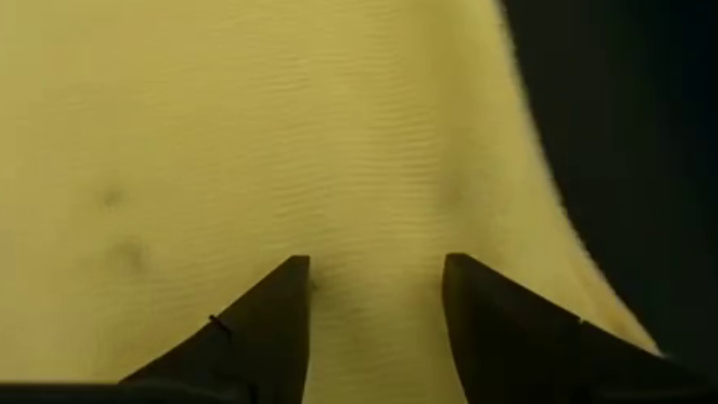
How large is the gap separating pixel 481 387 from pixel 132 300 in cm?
7.1

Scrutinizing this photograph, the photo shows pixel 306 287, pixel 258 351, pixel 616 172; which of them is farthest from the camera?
pixel 616 172

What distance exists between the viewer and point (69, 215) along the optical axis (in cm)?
10.8

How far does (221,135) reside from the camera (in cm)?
11.6

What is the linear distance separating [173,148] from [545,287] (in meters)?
0.091

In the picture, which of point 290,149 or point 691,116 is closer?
point 290,149

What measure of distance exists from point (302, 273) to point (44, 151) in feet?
0.216

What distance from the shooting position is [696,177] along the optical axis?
14.1cm

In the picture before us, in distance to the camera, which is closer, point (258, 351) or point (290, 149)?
point (258, 351)

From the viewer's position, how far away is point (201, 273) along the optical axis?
4.30 inches

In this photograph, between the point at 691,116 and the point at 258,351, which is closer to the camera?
the point at 258,351

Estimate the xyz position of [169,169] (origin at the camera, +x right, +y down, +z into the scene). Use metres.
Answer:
(-0.042, -0.007, 0.113)

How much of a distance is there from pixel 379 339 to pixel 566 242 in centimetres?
5.2

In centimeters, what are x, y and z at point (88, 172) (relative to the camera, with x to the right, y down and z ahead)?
(-6.0, -0.7, 11.1)

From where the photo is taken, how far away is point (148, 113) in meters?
0.115

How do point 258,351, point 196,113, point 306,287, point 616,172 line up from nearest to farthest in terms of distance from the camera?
1. point 258,351
2. point 306,287
3. point 196,113
4. point 616,172

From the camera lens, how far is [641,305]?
12.8 cm

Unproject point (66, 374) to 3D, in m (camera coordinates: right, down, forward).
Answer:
(-0.059, 0.035, 0.101)

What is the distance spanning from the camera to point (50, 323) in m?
0.103

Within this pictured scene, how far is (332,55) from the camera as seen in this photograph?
0.404 feet

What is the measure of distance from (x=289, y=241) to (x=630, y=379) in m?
0.071

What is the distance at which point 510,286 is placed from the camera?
8.9 centimetres

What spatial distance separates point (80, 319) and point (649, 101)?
0.496ft
